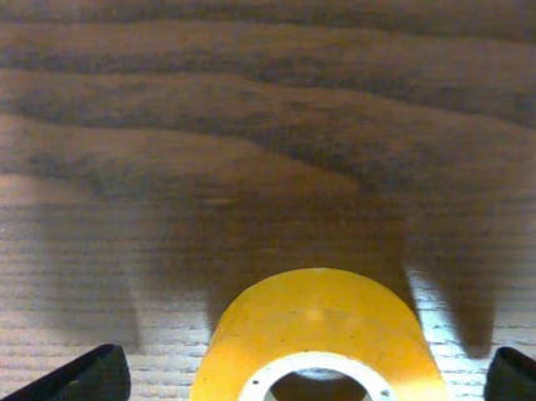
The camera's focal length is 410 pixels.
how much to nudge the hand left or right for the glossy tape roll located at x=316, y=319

The arm's lateral step to align the jaws with the glossy tape roll is 0.4 centimeters to the right.

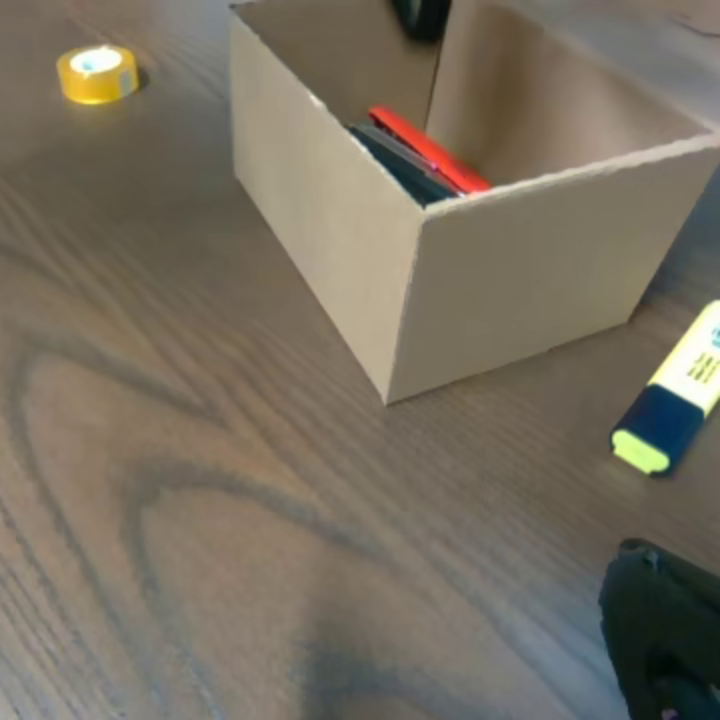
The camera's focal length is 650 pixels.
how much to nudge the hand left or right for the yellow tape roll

The arm's lateral step to align the jaws with the yellow tape roll is 13.3 centimeters to the left.

